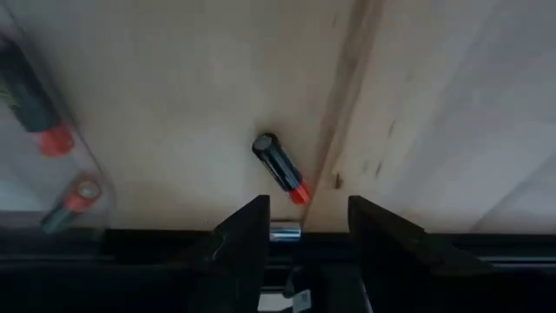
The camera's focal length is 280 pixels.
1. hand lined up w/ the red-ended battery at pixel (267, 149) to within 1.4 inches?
Yes
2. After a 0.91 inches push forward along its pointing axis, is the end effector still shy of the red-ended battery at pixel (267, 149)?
Yes
